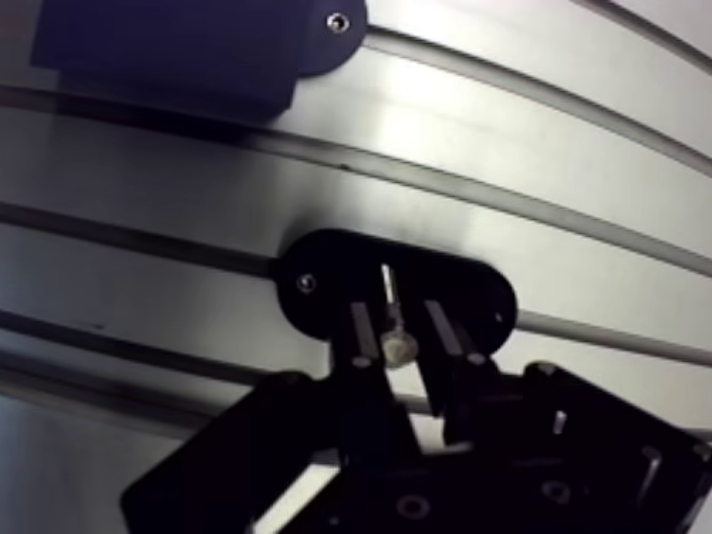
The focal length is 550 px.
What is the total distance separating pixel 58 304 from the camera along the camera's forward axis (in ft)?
0.69

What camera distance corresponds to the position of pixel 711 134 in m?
0.23

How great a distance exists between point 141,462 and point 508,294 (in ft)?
0.59

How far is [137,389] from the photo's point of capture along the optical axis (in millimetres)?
227

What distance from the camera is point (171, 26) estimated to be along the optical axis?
0.12m

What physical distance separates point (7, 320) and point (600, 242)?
27.6 centimetres

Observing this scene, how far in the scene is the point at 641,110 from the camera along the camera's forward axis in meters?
0.22

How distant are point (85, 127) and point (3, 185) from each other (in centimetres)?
4.6

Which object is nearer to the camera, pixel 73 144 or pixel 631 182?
pixel 73 144

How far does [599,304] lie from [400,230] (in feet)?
0.36

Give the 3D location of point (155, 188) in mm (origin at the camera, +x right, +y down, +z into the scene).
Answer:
(-79, -32, 204)

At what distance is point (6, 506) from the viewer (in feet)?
0.73

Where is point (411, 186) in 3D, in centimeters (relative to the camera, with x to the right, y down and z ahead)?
(2.3, -3.2, 21.9)

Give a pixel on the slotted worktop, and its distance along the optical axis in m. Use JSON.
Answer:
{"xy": [97, 200], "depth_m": 0.202}

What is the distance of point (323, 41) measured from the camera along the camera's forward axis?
0.19 meters

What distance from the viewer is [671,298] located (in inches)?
10.01

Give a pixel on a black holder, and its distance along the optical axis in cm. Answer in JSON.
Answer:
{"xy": [472, 296], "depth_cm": 22.5}

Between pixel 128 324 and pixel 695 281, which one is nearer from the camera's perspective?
pixel 128 324
